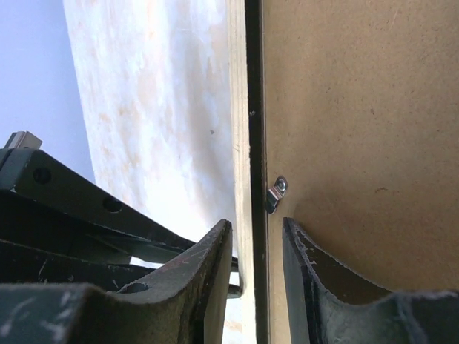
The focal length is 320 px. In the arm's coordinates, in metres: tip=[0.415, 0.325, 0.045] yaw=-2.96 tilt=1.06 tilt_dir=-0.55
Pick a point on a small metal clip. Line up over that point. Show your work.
Small metal clip: at (277, 190)
Spot straight below the gripper: (277, 218)
Gap right in the image ~ -0.001 m
Gap up in the image ~ 0.013 m
Image right, in the arm's axes = (cos(yaw), sin(yaw)) = (cos(-2.96), sin(-2.96)) = (-0.984, -0.181)
Image up, in the arm's axes = (-sin(yaw), cos(yaw)) = (0.181, -0.984)
Move = gap right * image right + gap up * image up = -0.001 * (-0.984, -0.181) + 0.013 * (0.181, -0.984) = (0.003, -0.013) m
New position = tip + move = (0.415, 0.325) + (0.003, -0.013) = (0.418, 0.312) m
Distance to move = sqrt(0.003**2 + (-0.013)**2) = 0.013 m
Already lined up (within 0.02 m)? 0.013 < 0.02, so yes
